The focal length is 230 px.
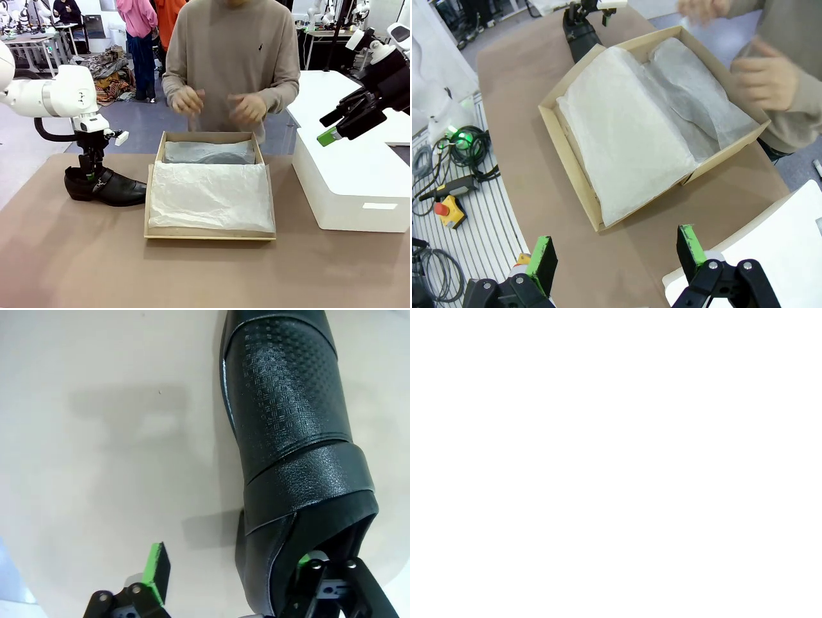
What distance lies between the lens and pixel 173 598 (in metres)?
0.202

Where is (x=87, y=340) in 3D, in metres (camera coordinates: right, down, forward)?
(-0.079, -0.089, 0.117)

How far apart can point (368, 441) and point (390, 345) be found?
114 millimetres

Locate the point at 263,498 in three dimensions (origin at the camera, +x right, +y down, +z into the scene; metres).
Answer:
(0.025, 0.010, 0.105)

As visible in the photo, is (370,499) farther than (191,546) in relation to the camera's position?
No

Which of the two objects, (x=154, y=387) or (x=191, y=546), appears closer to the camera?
(x=154, y=387)

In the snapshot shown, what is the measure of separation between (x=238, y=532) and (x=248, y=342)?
14.5 centimetres

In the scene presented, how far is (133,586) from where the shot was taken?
0.092 meters

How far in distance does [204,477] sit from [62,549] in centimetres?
13.5

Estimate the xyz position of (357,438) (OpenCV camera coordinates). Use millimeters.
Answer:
(141, -36, 188)

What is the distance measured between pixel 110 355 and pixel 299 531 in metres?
0.147

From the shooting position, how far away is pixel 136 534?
0.560ft

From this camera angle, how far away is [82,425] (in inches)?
5.35

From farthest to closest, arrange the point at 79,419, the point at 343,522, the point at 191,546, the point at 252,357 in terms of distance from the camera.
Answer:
the point at 191,546
the point at 79,419
the point at 252,357
the point at 343,522

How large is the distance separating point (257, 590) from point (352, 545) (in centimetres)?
6.4

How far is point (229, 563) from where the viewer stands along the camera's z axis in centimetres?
20.1

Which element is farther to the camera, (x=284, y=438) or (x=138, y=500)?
(x=138, y=500)

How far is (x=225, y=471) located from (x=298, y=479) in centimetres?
8.0

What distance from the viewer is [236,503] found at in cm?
18.0

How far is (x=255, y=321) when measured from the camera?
0.104 meters

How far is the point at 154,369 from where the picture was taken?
0.442 ft

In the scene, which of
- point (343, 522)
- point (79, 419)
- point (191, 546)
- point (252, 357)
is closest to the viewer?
point (343, 522)

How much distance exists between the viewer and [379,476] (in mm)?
213
